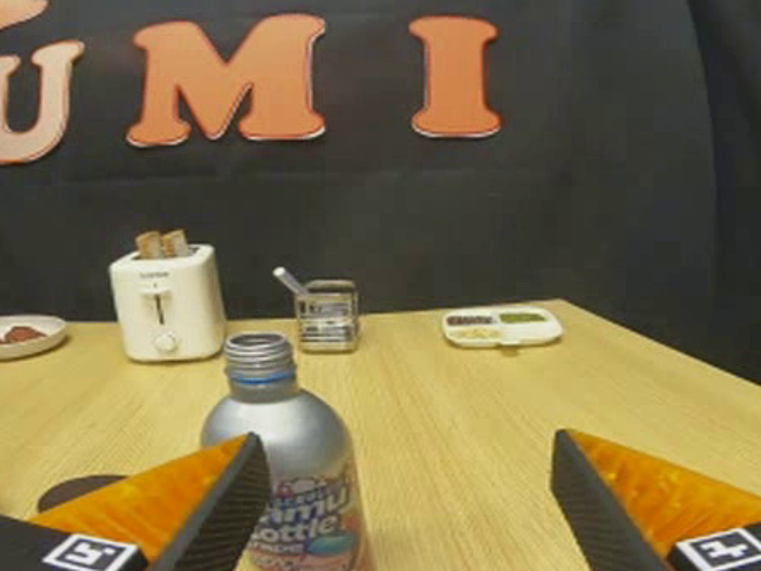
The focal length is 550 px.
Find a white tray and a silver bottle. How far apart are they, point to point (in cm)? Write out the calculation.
White tray: pixel (501, 327), depth ≈ 76.1 cm
Silver bottle: pixel (294, 476), depth ≈ 21.3 cm
Offset in the image plane ≈ 19.5 cm
Depth offset = 76.1 − 21.3 = 54.8 cm
Total distance = √(offset in the image plane² + depth offset²) = √(19.5² + 54.8²) = 58.2 cm
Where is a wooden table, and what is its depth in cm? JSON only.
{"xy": [466, 535], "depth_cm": 30.6}
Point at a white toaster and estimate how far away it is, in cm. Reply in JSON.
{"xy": [166, 301], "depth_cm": 71.8}
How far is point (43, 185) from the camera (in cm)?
92.1
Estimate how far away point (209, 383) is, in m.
0.641
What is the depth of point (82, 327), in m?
0.908
